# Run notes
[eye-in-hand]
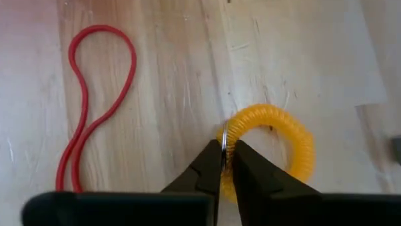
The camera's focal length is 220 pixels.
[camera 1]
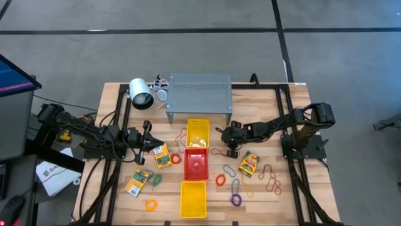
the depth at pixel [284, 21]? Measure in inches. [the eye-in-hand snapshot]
4.9
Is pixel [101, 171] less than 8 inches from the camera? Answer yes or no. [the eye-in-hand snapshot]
Yes
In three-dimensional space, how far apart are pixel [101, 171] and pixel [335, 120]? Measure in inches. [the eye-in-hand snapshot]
5.0
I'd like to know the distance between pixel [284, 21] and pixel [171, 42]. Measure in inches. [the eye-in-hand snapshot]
2.6
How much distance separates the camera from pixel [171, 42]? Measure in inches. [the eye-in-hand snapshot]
4.6
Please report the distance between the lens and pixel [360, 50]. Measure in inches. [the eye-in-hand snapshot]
4.9
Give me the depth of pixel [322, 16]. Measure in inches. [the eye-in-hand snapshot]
4.9
